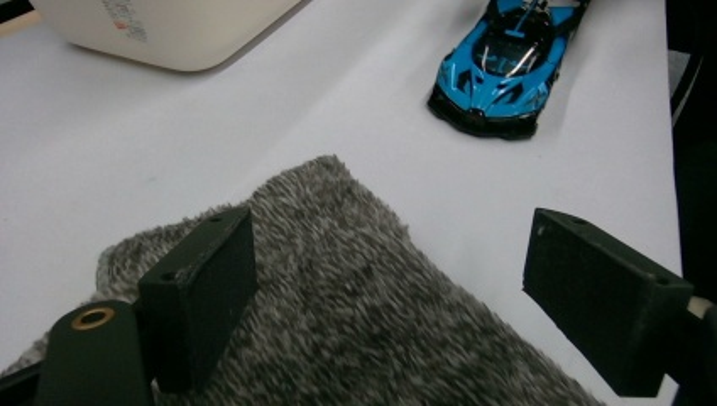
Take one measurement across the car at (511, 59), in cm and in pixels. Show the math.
Physical size: about 6.2 cm
Endpoints: (463, 40), (555, 78)
Apparent size = sqrt((555 - 463)^2 + (78 - 40)^2) = 100 px
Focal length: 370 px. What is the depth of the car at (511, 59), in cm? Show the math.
Distance = focal length * physical size / apparent size = 370 * 6.2 / 100 = 22.9 cm
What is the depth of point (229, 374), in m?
0.119
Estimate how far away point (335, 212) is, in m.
0.163
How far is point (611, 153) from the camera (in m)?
0.207
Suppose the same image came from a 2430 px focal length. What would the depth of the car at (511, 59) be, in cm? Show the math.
Distance = focal length * physical size / apparent size = 2430 * 6.2 / 100 = 150.7 cm
